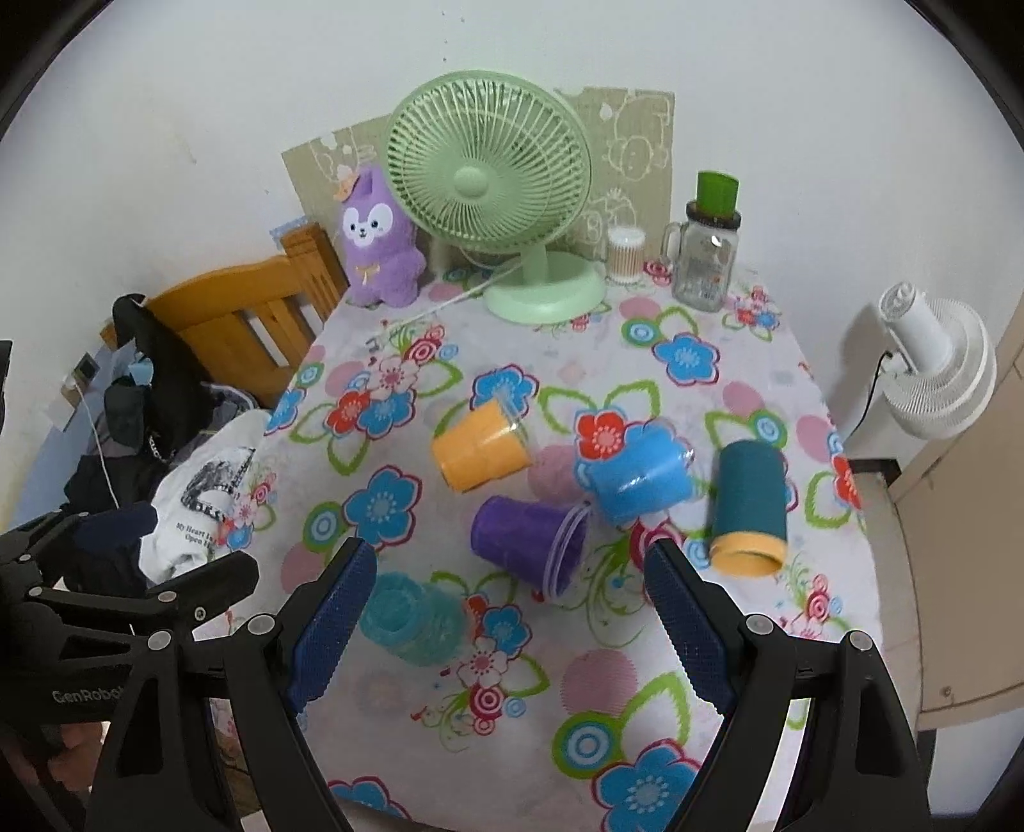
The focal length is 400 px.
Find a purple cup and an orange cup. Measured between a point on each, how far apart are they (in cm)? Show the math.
Purple cup: at (535, 541), depth ≈ 26.6 cm
Orange cup: at (485, 448), depth ≈ 33.2 cm
Gap across the image ≈ 7.3 cm
Depth gap = 33.2 − 26.6 = 6.6 cm
Total distance = √(gap across the image² + depth gap²) = √(7.3² + 6.6²) = 9.8 cm
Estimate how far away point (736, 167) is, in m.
0.413
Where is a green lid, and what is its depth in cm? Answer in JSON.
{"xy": [716, 189], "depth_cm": 35.0}
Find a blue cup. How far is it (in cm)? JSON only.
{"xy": [645, 478], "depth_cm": 29.1}
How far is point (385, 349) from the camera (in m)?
0.523
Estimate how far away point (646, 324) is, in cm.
47.8
